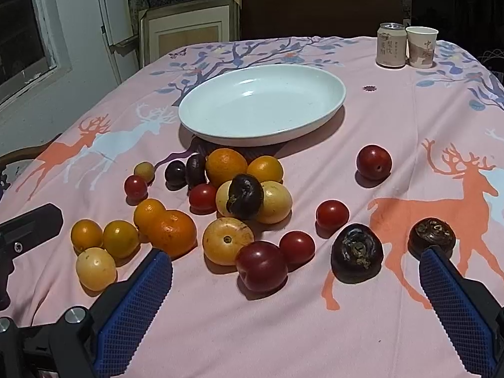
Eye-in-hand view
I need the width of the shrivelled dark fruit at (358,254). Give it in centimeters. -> 4.3 centimeters
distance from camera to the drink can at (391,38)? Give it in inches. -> 22.9 inches
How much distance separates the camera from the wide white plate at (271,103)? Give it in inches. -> 19.6 inches
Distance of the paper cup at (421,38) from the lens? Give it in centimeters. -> 57.3 centimeters
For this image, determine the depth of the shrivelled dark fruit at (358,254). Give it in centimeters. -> 23.9 centimeters
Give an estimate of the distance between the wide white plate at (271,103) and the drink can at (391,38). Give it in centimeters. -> 29.8 centimeters
